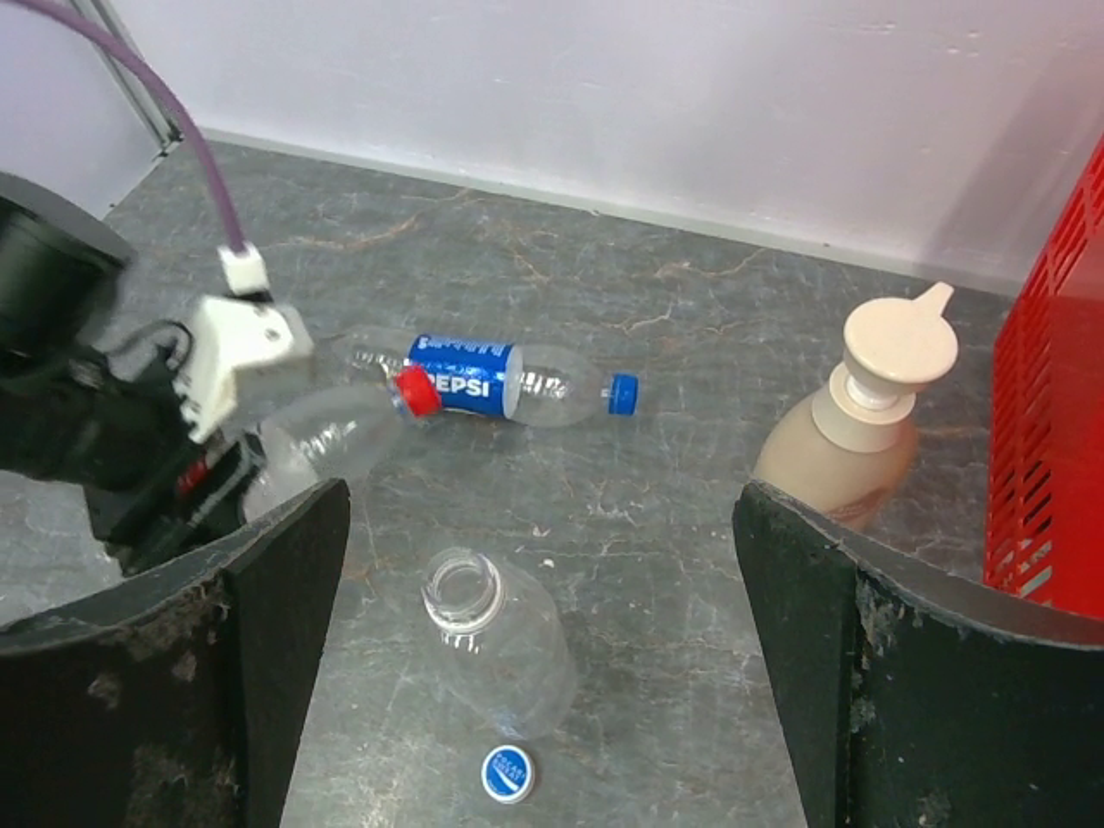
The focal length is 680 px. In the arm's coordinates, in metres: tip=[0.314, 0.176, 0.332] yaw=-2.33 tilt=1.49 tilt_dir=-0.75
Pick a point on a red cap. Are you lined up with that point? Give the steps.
Red cap: pixel (416, 387)
Where the gripper would land if lowered straight down: (596, 742)
Offset right in the picture ≈ -0.102 m
Offset up in the picture ≈ 0.194 m
Picture right, in the arm's axes = (cos(yaw), sin(yaw)) = (cos(-2.33), sin(-2.33)) = (-0.688, -0.725)
Picture up, in the arm's axes = (-sin(yaw), cos(yaw)) = (0.725, -0.688)
Move = offset right * picture right + offset up * picture up = -0.102 * (-0.688, -0.725) + 0.194 * (0.725, -0.688) = (0.211, -0.060) m
Target = tip + move = (0.314, 0.176) + (0.211, -0.060) = (0.525, 0.116) m
Distance to move = sqrt(0.211^2 + (-0.060)^2) = 0.219 m
Lined up (within 0.02 m)? 0.219 >= 0.02, so no
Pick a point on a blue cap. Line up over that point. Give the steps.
Blue cap: pixel (508, 775)
Where the gripper would land if lowered straight down: (596, 742)
Offset right in the picture ≈ -0.051 m
Offset up in the picture ≈ -0.018 m
Picture right, in the arm's axes = (cos(yaw), sin(yaw)) = (cos(-2.33), sin(-2.33)) = (-0.688, -0.725)
Picture up, in the arm's axes = (-sin(yaw), cos(yaw)) = (0.725, -0.688)
Move = offset right * picture right + offset up * picture up = -0.051 * (-0.688, -0.725) + (-0.018) * (0.725, -0.688) = (0.022, 0.049) m
Target = tip + move = (0.314, 0.176) + (0.022, 0.049) = (0.336, 0.225) m
Distance to move = sqrt(0.022^2 + 0.049^2) = 0.054 m
Lined up before moving (within 0.02 m)? 0.054 >= 0.02, so no
